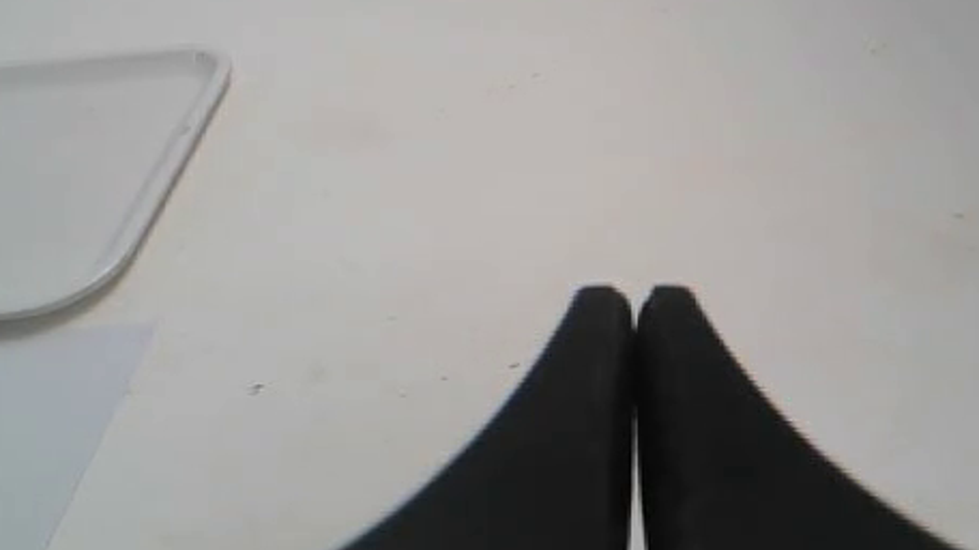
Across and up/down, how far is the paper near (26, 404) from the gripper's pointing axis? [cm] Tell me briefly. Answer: It's 20.1 centimetres left and 14.3 centimetres down.
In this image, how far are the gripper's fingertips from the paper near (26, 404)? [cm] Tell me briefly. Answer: That's about 32.4 centimetres.
